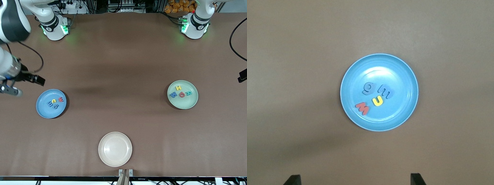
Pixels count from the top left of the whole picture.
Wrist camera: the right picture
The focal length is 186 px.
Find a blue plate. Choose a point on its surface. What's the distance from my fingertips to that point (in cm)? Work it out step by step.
Where the fingertips would meet: at (356, 176), depth ≈ 16.4 cm
Blue plate: at (382, 70), depth ≈ 47.4 cm
Ahead = object depth − fingertip depth = 47.4 − 16.4 = 31.0 cm
Right of the fingertips ≈ 4.7 cm
Down from the fingertips ≈ -15.8 cm
Straight-line distance = √(ahead² + right² + down²) = √(31.0² + 4.7² + (-15.8)²) = 35.1 cm
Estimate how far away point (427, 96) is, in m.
0.50
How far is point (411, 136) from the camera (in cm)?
51.9
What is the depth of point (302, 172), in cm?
52.9
